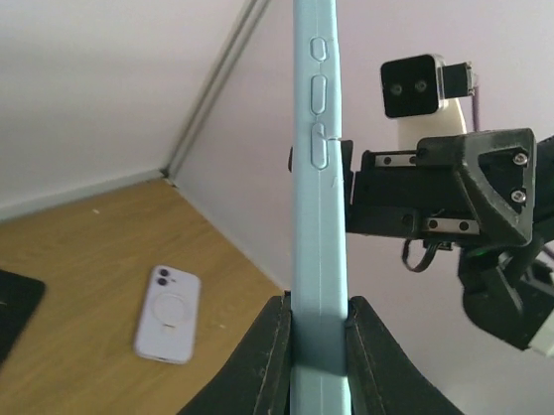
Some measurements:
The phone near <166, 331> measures 76 millimetres across.
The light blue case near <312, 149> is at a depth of 93 millimetres.
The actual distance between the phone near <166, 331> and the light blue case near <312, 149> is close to 529 millimetres.
